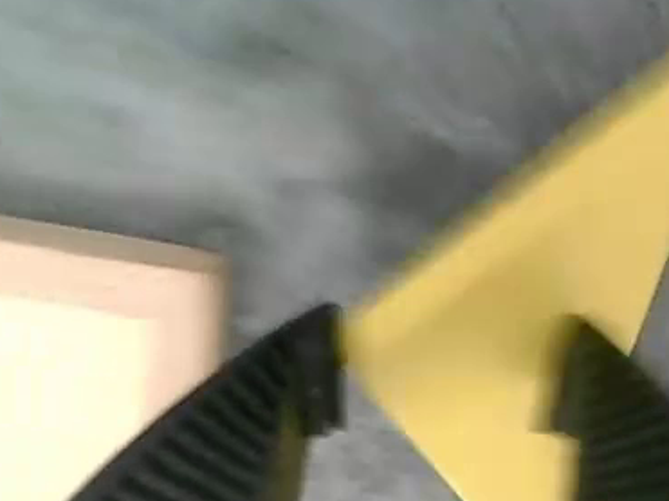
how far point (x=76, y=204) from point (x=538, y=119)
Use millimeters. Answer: 73 mm
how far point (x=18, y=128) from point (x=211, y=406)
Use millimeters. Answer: 56 mm
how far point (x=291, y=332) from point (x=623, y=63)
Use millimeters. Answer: 61 mm
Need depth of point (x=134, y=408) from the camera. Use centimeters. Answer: 14.7 cm
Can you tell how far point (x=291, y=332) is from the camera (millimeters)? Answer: 113 mm
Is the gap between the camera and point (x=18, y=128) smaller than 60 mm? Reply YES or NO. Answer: NO
